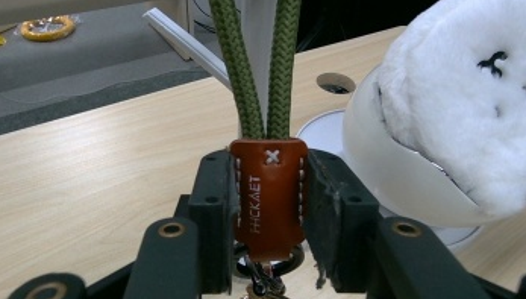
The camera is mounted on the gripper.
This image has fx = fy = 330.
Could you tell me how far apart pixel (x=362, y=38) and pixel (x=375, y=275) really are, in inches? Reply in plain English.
Pixel (x=362, y=38) and pixel (x=375, y=275) are 19.9 in apart.
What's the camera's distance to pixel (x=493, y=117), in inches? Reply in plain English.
The distance from the camera to pixel (x=493, y=117) is 8.0 in.
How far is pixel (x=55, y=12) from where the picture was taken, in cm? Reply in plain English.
The camera is separated from pixel (x=55, y=12) by 118.3 cm.
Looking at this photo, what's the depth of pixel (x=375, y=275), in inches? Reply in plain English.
The z-distance from the camera to pixel (x=375, y=275) is 3.0 in.
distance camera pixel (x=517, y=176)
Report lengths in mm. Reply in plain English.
Pixel (x=517, y=176) lies at roughly 198 mm from the camera.
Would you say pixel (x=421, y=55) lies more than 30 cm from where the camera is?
no
